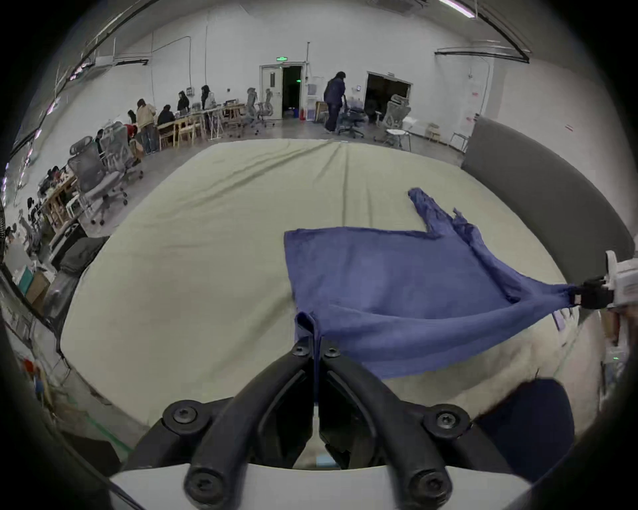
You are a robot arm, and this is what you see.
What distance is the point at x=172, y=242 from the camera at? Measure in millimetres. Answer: 386 mm
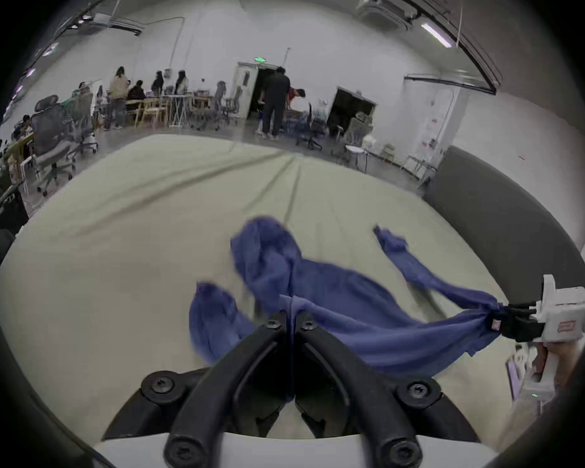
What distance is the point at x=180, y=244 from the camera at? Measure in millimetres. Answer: 286 mm
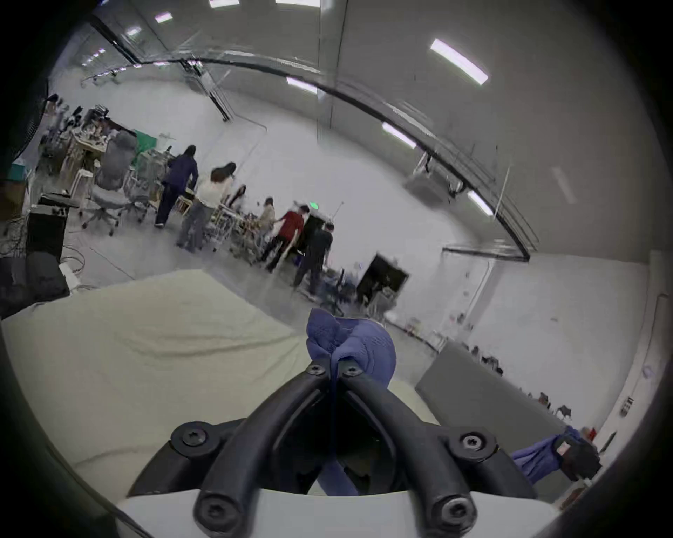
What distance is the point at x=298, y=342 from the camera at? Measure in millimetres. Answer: 1200 mm
